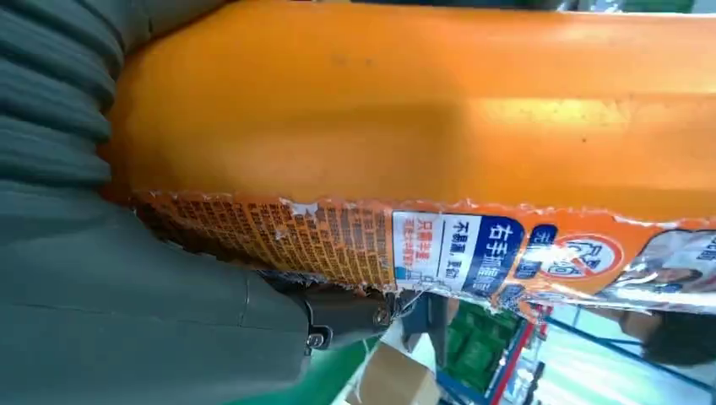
**Question:** Could you work out the distance between pixel (311, 383) and pixel (483, 389) (m)?
**Answer:** A string stretched from pixel (311, 383) to pixel (483, 389) would measure 2.44 m.

**Question:** Estimate depth: pixel (483, 389). Report lengths in m.
**Answer:** The range from the camera to pixel (483, 389) is 2.62 m.

**Question:** How far does pixel (311, 383) lie from the point of view of this shot (m)?
**Answer:** Along the camera's viewing axis, pixel (311, 383) is 0.64 m out.

